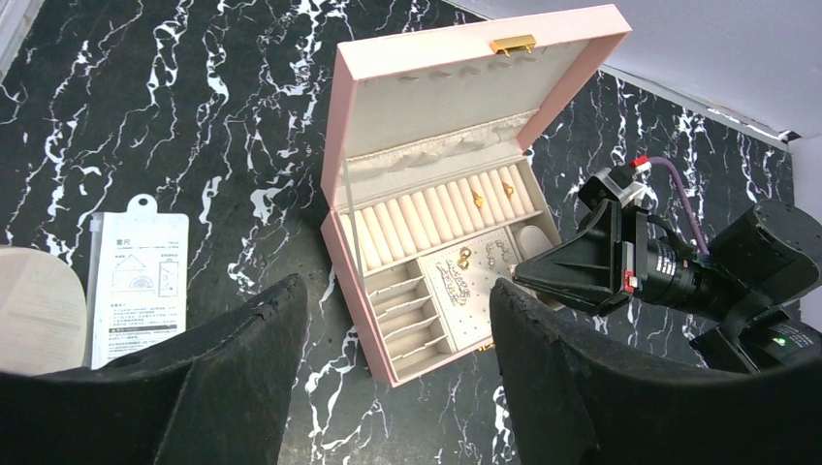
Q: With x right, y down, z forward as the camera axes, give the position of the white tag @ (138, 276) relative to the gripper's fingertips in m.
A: (-0.247, 0.020, 0.241)
